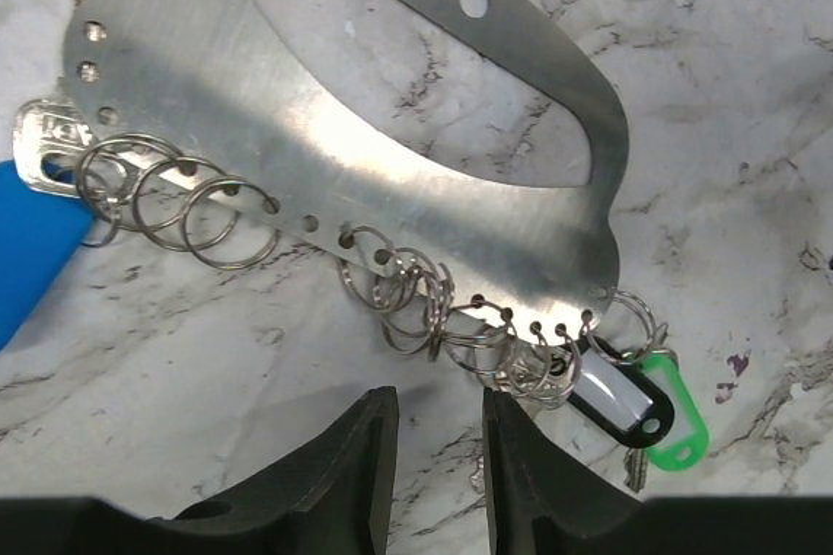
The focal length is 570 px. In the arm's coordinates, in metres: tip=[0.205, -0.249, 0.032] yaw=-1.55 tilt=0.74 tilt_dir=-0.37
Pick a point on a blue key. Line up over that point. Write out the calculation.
Blue key: at (41, 229)
Where the gripper would land: (419, 383)
Error right in the image ≈ -0.086 m
Error up in the image ≈ 0.045 m
Image right, in the arm's axes = (cos(yaw), sin(yaw)) = (cos(-1.55), sin(-1.55)) = (0.021, -1.000)
Image up, in the arm's axes = (-sin(yaw), cos(yaw)) = (1.000, 0.021)
Move = error right · image right + error up · image up = -0.086 · (0.021, -1.000) + 0.045 · (1.000, 0.021) = (0.043, 0.087) m
New position = tip + move = (0.205, -0.249) + (0.043, 0.087) = (0.248, -0.162) m
Distance to move = √(0.043² + 0.087²) = 0.097 m
Lined up already (within 0.02 m)? 0.097 ≥ 0.02, so no
